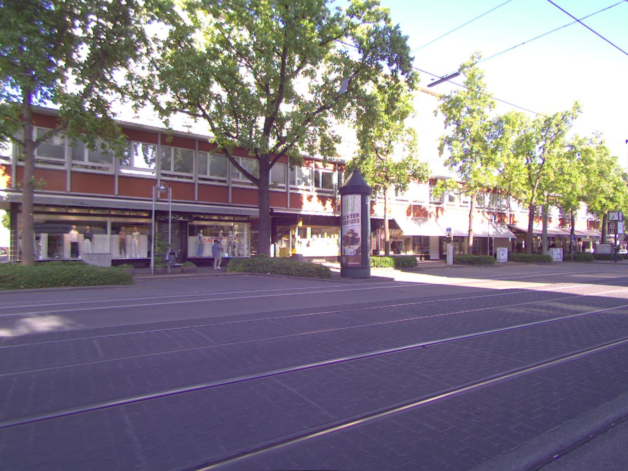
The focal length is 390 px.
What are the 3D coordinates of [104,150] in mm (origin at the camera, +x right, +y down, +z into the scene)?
(-9962, -3895, 18258)

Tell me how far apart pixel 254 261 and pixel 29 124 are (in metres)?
11.2

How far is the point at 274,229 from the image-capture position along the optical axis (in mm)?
32993

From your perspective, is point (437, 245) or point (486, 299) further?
point (437, 245)

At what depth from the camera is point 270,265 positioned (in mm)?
19724

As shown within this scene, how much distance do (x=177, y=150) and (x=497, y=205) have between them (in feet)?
116

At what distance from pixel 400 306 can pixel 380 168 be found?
2237cm

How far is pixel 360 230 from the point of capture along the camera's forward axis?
1919cm

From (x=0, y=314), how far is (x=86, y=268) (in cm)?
631

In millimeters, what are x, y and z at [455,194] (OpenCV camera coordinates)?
(14385, -4052, 39700)

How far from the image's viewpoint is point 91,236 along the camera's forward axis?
2317cm

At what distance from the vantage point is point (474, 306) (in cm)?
908

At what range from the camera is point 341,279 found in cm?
1760

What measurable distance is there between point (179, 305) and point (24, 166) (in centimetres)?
1510

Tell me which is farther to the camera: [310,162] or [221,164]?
[310,162]

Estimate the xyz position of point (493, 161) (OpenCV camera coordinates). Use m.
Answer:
(15.45, -6.09, 33.64)

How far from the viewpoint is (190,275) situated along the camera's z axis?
57.8 ft

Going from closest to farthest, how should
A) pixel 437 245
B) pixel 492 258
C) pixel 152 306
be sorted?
pixel 152 306 < pixel 492 258 < pixel 437 245

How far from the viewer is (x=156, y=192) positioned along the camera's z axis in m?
22.5

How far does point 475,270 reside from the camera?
80.8ft

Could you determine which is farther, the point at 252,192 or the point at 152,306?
the point at 252,192

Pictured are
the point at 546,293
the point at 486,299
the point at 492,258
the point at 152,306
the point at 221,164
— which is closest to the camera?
the point at 152,306

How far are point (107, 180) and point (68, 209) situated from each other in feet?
9.40
